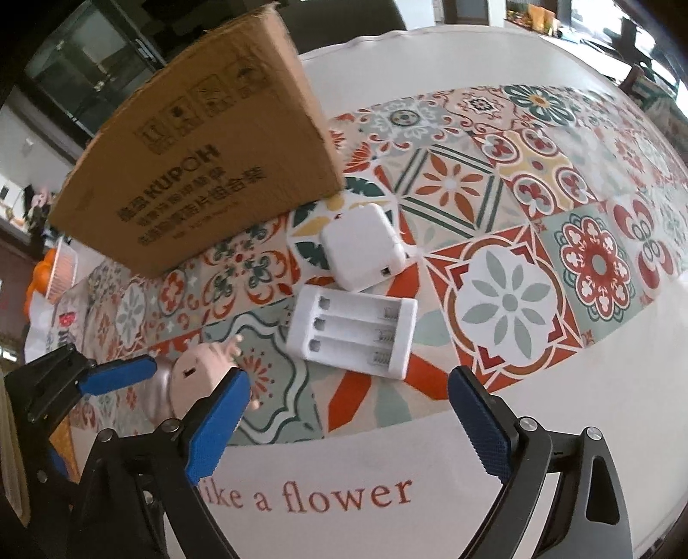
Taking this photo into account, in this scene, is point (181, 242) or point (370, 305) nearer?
point (370, 305)

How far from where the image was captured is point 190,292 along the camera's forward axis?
0.217 m

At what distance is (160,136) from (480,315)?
0.721ft

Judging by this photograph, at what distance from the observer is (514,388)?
0.130m

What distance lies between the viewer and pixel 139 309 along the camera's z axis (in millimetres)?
237

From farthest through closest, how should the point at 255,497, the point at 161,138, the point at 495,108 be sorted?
the point at 495,108
the point at 255,497
the point at 161,138

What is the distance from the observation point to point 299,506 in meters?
0.138

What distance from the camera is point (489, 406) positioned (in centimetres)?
7.9

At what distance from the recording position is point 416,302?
14.7cm

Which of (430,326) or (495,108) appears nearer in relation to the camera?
(430,326)

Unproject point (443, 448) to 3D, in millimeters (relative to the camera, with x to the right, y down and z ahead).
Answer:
(57, 90, 131)

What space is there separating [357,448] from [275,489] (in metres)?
0.072

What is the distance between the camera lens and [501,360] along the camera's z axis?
0.137 meters

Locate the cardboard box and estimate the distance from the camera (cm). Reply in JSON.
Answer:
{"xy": [206, 158], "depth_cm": 13.1}

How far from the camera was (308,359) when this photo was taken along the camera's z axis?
0.516 feet

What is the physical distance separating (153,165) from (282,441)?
0.200 metres

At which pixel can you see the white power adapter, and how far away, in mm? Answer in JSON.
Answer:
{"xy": [363, 247], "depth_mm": 151}

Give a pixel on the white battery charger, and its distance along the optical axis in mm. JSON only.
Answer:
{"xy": [354, 333], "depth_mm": 158}

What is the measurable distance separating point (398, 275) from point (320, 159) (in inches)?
3.69

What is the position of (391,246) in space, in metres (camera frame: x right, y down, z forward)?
(0.024, -0.028, 0.146)
